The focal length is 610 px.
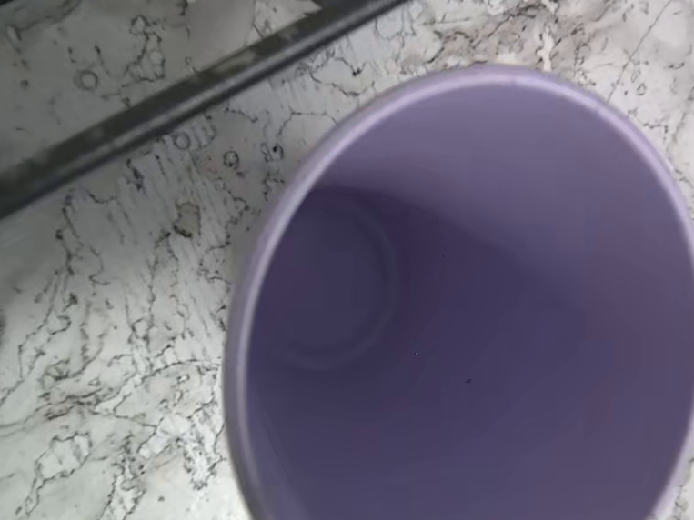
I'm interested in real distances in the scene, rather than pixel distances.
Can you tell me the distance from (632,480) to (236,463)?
7.5cm

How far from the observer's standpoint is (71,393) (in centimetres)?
19.9

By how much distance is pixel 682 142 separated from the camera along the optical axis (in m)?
0.258

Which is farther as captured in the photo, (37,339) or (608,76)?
(608,76)

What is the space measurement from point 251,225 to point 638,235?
0.132 meters

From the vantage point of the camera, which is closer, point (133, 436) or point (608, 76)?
point (133, 436)

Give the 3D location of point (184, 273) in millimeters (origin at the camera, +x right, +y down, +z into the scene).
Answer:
(-52, 4, 205)

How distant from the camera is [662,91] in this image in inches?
9.98

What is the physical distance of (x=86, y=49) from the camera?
0.193 meters

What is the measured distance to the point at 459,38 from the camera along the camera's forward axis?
0.226 metres

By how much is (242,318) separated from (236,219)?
128 millimetres

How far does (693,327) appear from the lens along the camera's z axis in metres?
0.107

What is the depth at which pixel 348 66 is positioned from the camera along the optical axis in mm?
215

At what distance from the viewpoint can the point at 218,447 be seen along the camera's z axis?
0.212 meters

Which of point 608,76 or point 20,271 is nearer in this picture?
point 20,271

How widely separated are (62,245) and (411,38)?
5.26 inches

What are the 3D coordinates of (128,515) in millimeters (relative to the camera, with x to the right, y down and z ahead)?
(-69, 78, 206)

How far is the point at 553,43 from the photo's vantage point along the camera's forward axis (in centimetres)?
23.7

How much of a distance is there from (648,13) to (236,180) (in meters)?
0.186

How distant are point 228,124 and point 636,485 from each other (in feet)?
0.513

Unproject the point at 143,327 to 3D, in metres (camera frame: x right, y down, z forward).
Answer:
(-0.064, 0.020, 0.203)
